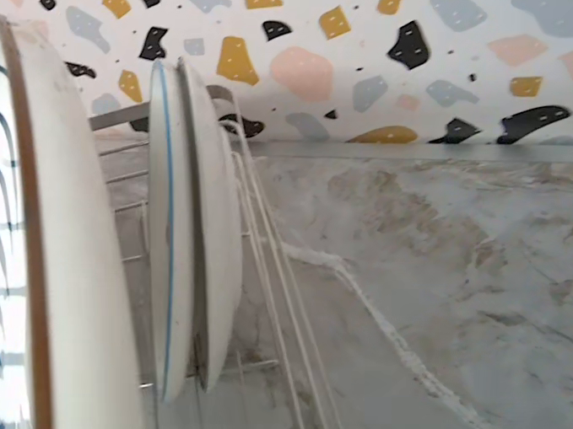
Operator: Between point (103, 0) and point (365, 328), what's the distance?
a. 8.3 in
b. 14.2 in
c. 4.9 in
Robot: b.
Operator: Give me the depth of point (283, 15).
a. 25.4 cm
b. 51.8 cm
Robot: b.
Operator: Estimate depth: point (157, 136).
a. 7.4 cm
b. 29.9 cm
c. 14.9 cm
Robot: b.
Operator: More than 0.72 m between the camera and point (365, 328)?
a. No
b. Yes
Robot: a.
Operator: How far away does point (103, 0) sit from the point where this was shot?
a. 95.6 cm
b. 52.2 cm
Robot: b.
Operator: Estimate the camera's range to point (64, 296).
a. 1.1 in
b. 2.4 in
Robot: b.
